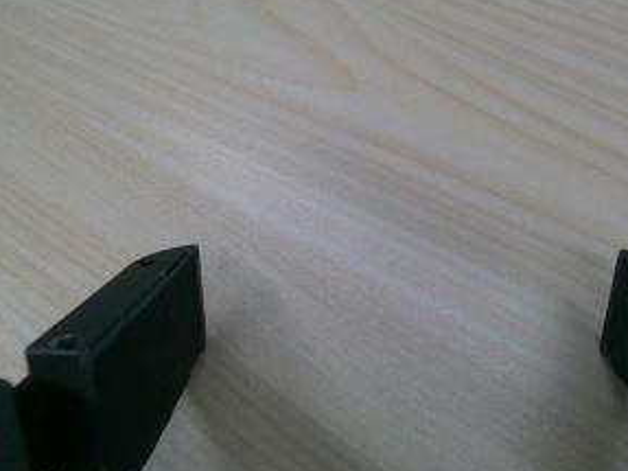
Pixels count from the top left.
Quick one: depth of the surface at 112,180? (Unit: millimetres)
approximately 126 mm
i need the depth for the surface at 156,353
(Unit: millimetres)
approximately 73 mm
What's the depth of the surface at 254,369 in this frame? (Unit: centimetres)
approximately 10.1 cm
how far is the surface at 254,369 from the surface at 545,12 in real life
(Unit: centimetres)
approximately 13.8 cm
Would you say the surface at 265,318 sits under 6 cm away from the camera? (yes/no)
no
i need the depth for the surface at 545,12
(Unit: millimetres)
approximately 144 mm
